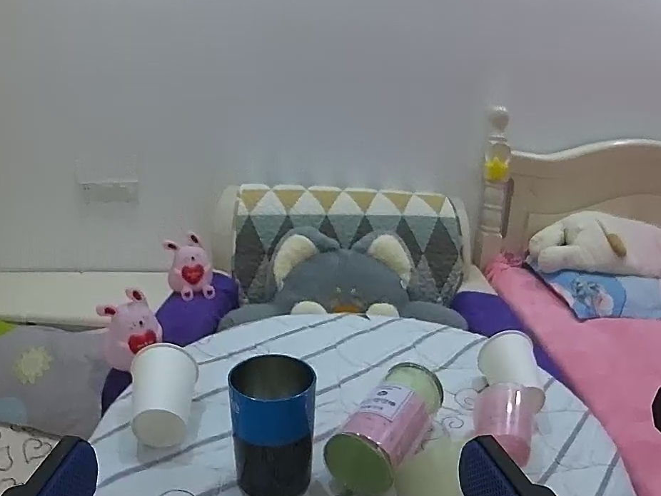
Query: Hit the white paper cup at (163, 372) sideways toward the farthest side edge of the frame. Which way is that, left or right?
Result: right
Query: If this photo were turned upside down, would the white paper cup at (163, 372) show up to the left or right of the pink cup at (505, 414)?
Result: right
